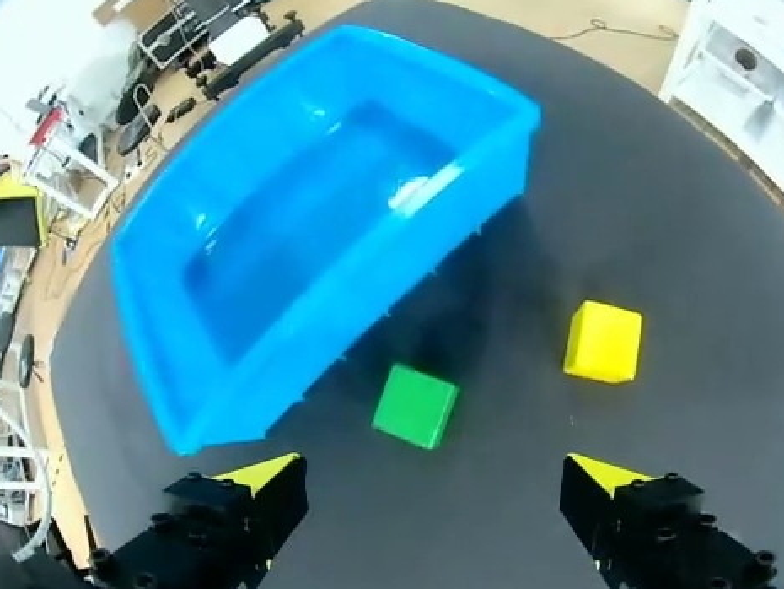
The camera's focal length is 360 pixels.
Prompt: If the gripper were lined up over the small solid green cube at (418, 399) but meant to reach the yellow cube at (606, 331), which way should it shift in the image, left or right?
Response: right

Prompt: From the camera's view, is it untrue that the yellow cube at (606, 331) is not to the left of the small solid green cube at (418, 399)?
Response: no

